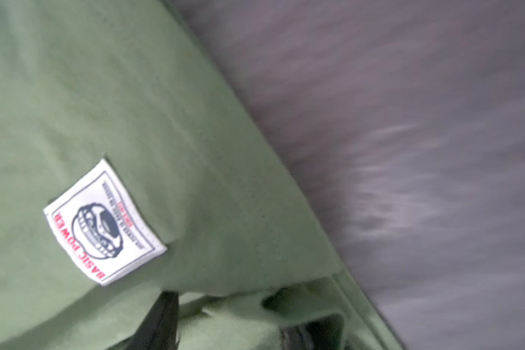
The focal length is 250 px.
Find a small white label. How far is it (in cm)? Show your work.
Pixel: (102, 232)
Opposite edges: (72, 186), (130, 271)
Size in pixels = √((130 − 72)² + (271 − 186)²) = 103 px
Physical size ≈ 3.8 cm
Depth = focal length × physical size / size in pixels = 250 × 3.8 / 103 = 9.2 cm
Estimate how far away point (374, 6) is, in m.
0.066
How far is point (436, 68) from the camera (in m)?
0.066
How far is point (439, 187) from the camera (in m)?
0.074
